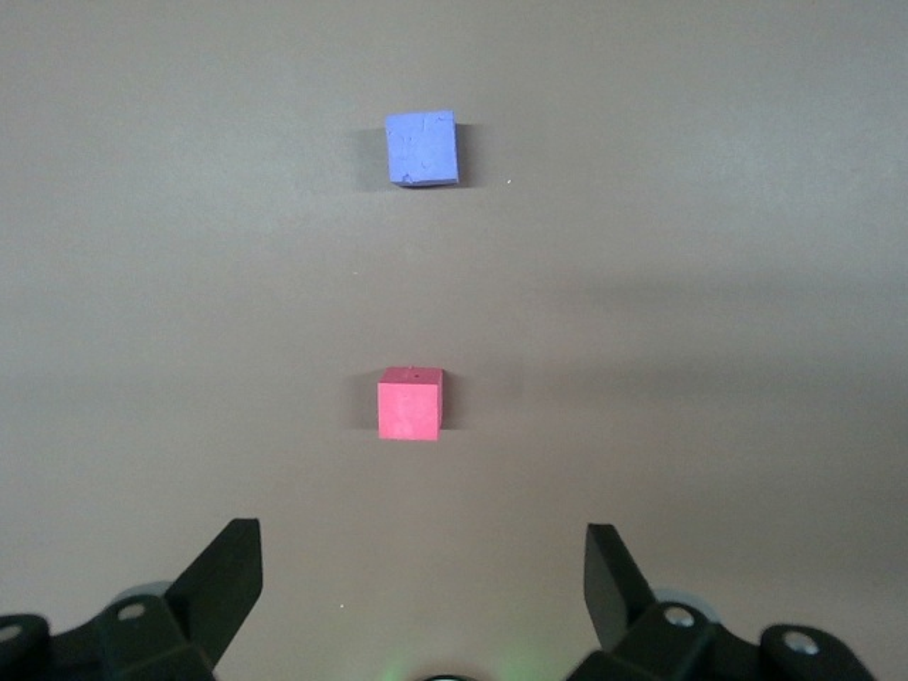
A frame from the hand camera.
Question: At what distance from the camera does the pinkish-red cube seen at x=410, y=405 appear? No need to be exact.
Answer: roughly 55 cm

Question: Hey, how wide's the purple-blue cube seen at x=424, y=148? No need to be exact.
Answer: roughly 6 cm

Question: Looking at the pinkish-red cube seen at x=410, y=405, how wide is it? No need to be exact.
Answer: roughly 7 cm

